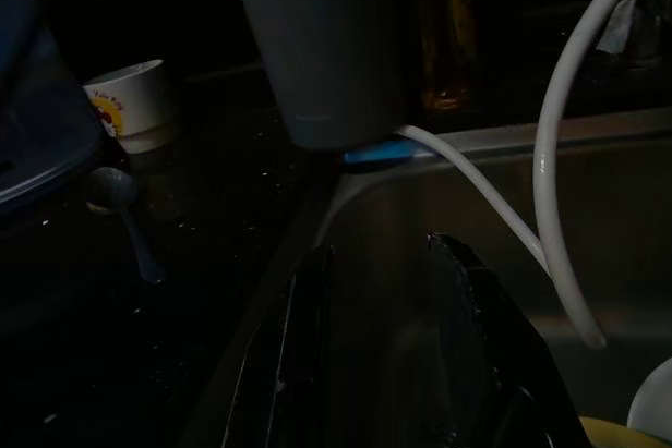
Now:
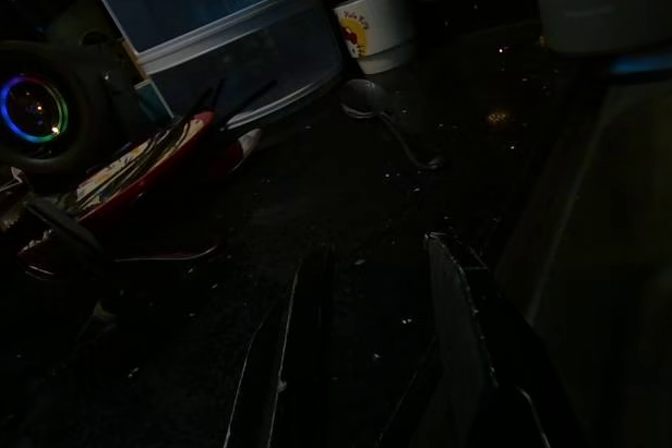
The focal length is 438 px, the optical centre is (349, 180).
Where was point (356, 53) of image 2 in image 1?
[112, 133]
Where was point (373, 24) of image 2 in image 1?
[127, 105]
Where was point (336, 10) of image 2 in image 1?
[85, 88]
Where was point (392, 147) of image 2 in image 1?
[126, 254]
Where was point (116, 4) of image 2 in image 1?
out of view
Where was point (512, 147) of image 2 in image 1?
[235, 256]
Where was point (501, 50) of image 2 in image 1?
[255, 137]
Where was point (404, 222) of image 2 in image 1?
[111, 356]
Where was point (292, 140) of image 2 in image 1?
[21, 240]
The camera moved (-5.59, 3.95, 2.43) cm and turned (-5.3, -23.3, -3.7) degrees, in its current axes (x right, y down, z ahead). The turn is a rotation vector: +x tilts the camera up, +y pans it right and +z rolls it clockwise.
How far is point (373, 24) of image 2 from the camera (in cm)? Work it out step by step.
Same point in image 1: (127, 105)
Lens distortion: small
With the camera's turn undone = (127, 105) rotated by (5.3, 23.3, 3.7) degrees = (325, 65)
Parallax in x = 325 - 373 = -48 px
Pixels from centre = 325 - 349 = -24 px
Depth = (focal length · move right - pixels from centre · move ahead) / parallax = (438 · (-5.59) - (-24) · 2.43) / (-48) = (-2448.42 - (-58.32)) / (-48) = -2390.1 / (-48) = 49.8 cm
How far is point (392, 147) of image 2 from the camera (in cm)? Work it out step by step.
Same point in image 1: (126, 254)
Lens distortion: small
With the camera's turn undone = (126, 254) rotated by (5.3, 23.3, 3.7) degrees = (319, 199)
Parallax in x = 319 - 392 = -73 px
Pixels from centre = 319 - 349 = -30 px
Depth = (focal length · move right - pixels from centre · move ahead) / parallax = (438 · (-5.59) - (-30) · 2.43) / (-73) = (-2448.42 - (-72.9)) / (-73) = -2375.52 / (-73) = 32.5 cm
